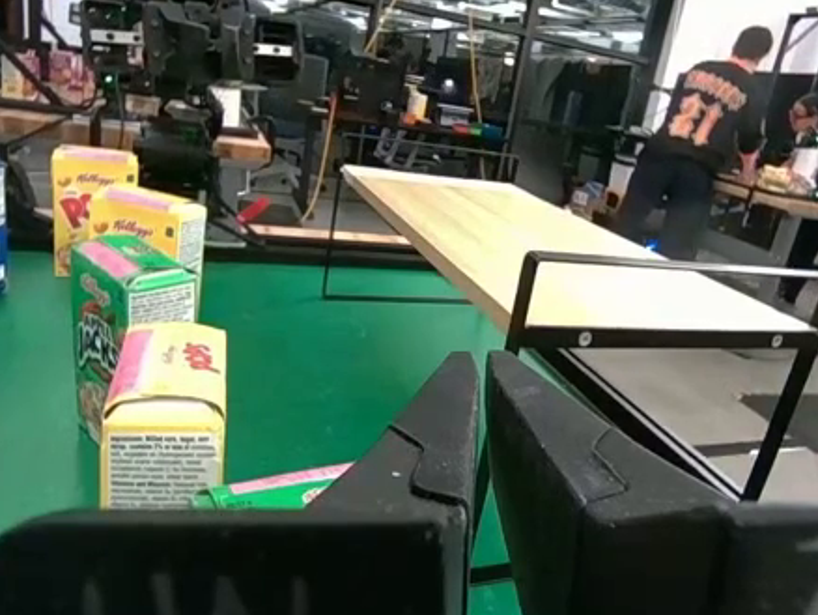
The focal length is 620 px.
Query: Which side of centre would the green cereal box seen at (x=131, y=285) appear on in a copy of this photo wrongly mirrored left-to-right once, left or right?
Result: right
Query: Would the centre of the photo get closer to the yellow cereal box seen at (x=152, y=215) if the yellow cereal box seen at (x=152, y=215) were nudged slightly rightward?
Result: yes
